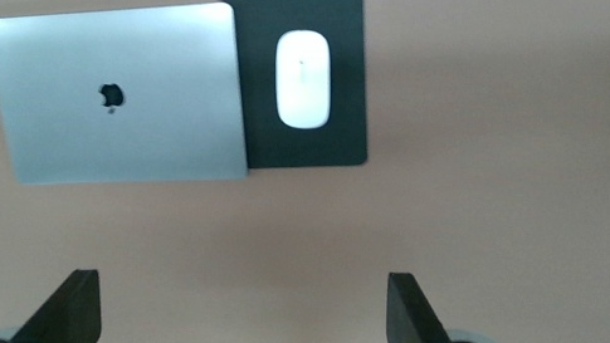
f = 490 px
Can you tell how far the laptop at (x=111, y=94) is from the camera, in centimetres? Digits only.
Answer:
57.4
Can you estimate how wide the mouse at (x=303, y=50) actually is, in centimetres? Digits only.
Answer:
6.2
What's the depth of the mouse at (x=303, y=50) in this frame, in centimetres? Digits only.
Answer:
55.2
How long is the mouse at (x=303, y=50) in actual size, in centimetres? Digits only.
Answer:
11.4
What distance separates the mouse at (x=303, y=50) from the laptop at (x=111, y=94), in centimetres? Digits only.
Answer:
23.2
